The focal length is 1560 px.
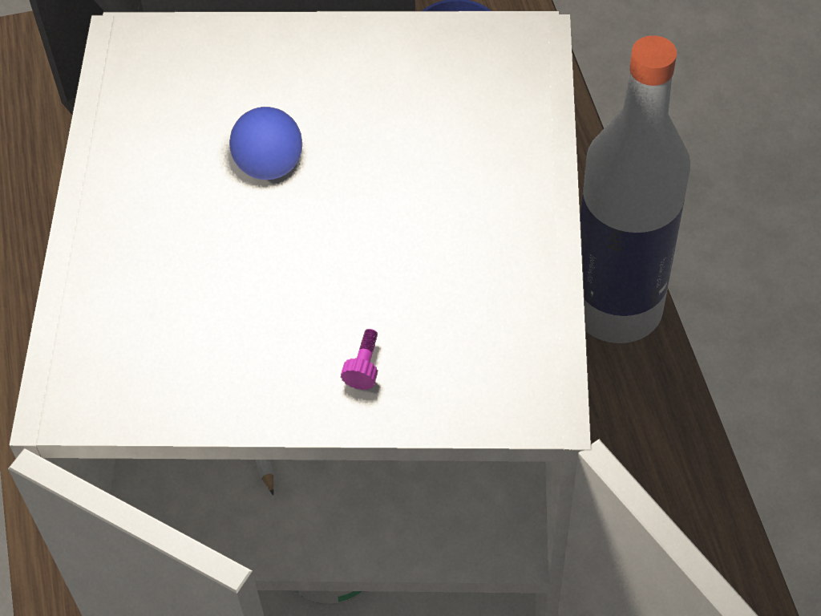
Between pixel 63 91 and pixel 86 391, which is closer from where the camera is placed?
pixel 86 391

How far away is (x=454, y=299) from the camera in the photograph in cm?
87.2

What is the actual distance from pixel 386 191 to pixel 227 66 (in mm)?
144

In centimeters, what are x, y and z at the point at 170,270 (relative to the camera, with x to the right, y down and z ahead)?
(-13.7, -2.1, 88.8)

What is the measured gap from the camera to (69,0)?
133.4 cm

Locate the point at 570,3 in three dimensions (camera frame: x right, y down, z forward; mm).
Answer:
(281, -534, 2731)

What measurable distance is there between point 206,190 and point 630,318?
444mm

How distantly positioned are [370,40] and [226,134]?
0.12 m

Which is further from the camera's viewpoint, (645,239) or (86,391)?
(645,239)

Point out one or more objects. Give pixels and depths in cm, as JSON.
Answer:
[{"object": "ball", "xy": [265, 143], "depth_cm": 89.1}, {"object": "bolt", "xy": [361, 365], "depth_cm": 82.7}]

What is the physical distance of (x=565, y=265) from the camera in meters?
0.88

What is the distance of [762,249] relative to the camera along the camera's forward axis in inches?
95.28

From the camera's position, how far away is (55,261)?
894 mm

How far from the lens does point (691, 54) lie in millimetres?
2656

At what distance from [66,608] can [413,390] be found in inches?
17.46

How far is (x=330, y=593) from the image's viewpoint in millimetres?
1115

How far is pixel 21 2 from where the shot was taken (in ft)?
9.09

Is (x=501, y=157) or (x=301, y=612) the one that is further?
(x=301, y=612)
